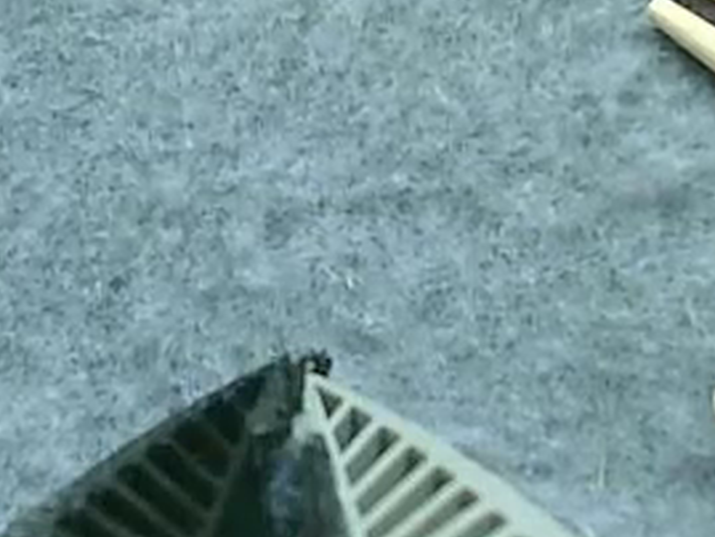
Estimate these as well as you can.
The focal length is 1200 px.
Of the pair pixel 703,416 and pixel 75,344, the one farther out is pixel 75,344.
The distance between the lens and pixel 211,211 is 17.9cm.
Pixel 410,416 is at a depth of 16.1cm.
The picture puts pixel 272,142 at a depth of 17.9cm.
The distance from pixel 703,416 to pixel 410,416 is 3.7cm.
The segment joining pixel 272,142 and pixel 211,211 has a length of 1.4cm.
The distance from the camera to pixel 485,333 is 16.1cm.
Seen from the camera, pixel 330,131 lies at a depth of 17.6cm.
